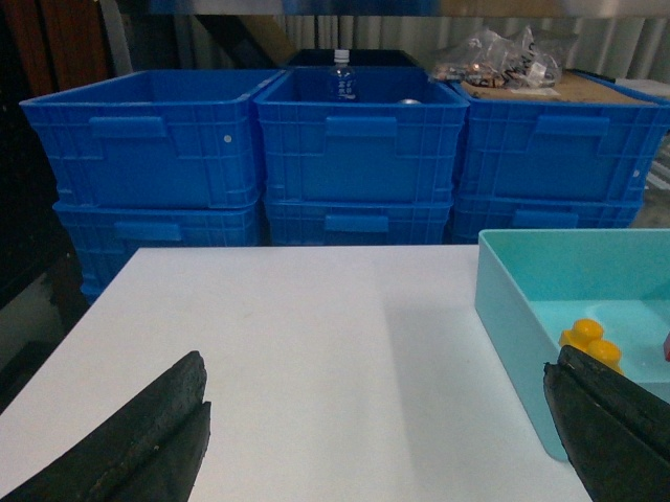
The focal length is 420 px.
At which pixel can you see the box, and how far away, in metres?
[512, 304], 0.399 metres

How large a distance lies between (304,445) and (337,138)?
43.0 cm

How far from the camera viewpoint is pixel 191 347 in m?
0.47

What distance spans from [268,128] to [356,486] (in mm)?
488

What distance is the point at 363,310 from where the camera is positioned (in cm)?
52.2

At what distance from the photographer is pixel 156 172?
0.61 metres

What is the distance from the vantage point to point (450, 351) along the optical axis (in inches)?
17.96

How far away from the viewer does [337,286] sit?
22.35 inches

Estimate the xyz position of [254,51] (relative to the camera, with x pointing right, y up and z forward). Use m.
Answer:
(-0.288, 0.672, 1.336)

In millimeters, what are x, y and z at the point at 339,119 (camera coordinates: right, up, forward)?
(-8, 203, 598)

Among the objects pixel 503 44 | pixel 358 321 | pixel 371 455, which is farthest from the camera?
pixel 503 44

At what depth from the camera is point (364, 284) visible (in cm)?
57.0

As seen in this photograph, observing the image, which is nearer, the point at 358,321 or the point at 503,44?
the point at 358,321

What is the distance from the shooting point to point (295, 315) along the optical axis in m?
0.51

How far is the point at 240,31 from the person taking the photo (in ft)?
4.29

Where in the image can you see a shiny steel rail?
(418, 7)

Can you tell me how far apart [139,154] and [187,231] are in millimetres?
129

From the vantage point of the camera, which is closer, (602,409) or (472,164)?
(602,409)

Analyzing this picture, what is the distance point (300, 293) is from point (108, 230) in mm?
343
